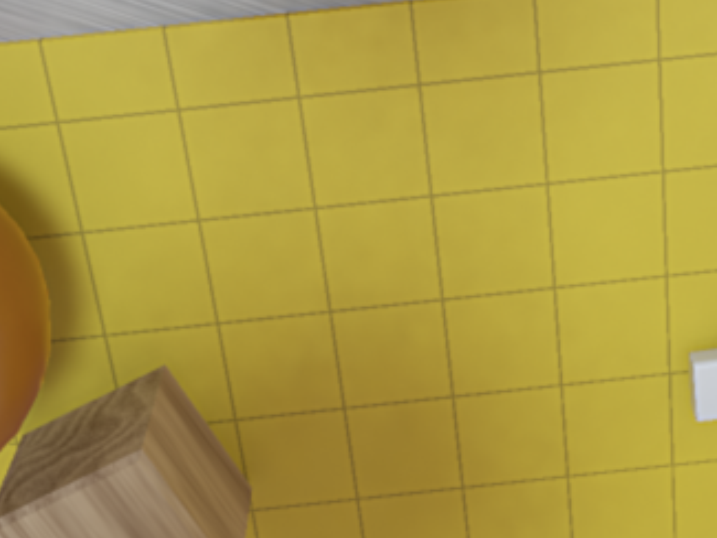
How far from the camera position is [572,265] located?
0.943 feet

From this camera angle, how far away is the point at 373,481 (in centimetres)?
31.0

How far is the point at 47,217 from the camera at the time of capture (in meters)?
0.284

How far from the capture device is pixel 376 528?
316 millimetres

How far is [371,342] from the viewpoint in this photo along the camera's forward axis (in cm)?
29.6

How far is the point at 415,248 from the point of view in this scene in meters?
0.286

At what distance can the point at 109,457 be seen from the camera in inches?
10.68

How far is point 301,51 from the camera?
0.881 feet
